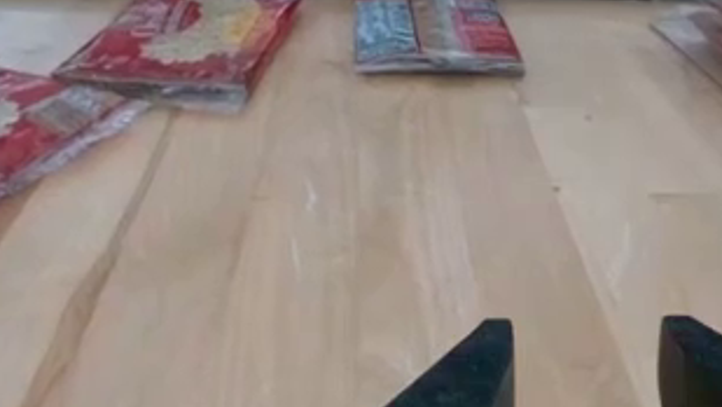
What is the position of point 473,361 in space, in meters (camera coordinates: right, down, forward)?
(0.013, 0.018, 0.088)

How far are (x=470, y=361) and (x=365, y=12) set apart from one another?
0.460 meters

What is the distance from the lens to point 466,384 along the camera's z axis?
80 millimetres

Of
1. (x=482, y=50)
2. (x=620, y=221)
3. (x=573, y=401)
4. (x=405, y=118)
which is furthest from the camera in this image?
(x=482, y=50)

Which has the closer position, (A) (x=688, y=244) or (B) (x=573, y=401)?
(B) (x=573, y=401)

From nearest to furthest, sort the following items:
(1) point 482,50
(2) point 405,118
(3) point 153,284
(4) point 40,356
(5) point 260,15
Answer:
(4) point 40,356 < (3) point 153,284 < (2) point 405,118 < (1) point 482,50 < (5) point 260,15

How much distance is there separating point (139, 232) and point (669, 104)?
297 mm

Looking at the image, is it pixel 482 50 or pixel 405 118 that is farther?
pixel 482 50

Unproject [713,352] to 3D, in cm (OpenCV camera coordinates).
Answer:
(4.2, 1.8, 8.5)

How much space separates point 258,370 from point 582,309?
119 millimetres

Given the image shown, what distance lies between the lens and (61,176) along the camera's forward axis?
368 millimetres

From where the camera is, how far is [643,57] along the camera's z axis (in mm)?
487

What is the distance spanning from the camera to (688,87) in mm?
447

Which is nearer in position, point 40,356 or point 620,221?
point 40,356

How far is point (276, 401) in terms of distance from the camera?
24.8 centimetres

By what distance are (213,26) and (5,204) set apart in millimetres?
186

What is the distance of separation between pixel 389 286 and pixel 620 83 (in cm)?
24.4

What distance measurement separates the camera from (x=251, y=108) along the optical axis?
425mm

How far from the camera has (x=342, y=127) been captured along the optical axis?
1.331ft

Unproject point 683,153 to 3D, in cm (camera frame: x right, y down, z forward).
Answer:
(17.0, -2.7, 37.8)

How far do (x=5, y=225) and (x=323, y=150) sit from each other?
137 millimetres

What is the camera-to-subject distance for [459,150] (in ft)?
1.260

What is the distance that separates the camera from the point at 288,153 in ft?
1.261
